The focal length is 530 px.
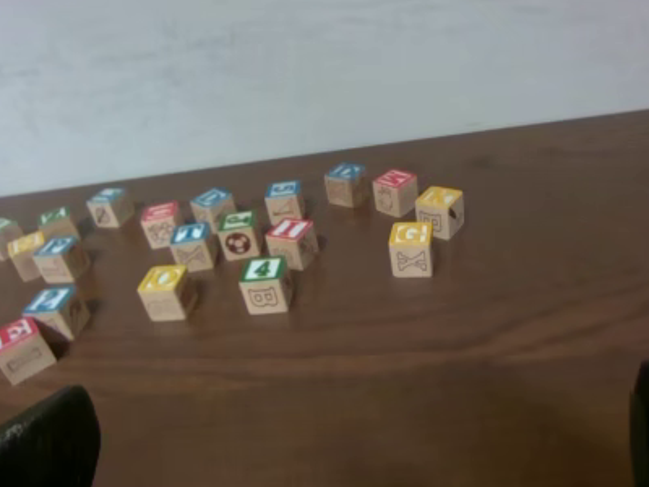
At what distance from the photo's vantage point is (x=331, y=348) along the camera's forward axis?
351mm

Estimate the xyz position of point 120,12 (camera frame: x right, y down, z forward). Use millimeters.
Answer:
(-213, -243, 555)

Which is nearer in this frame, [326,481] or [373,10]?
[326,481]

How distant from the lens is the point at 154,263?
48.0cm

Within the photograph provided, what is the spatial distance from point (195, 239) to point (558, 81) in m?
0.426

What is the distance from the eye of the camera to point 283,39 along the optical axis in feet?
1.843

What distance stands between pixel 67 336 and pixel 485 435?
0.307 m

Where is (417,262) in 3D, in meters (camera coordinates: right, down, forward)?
(0.070, 0.014, 0.389)

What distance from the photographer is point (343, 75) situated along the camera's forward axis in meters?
0.578

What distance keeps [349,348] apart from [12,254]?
325 millimetres

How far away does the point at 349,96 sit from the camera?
591 mm

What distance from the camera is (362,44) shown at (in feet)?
1.834

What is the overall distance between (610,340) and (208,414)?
247 mm

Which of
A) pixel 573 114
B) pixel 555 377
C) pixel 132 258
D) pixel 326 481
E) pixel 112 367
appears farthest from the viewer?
pixel 573 114

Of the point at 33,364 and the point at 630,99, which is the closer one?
the point at 33,364

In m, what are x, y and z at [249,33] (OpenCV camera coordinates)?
(-0.080, -0.225, 0.560)

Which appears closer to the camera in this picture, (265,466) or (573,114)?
(265,466)

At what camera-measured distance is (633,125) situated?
0.548 meters

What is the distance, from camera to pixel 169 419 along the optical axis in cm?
32.5

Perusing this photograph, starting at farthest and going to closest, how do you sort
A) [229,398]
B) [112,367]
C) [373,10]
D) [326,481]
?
1. [373,10]
2. [112,367]
3. [229,398]
4. [326,481]

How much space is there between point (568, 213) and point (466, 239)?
0.092 m

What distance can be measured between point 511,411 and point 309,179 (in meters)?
0.350

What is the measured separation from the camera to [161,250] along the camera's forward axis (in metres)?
0.497
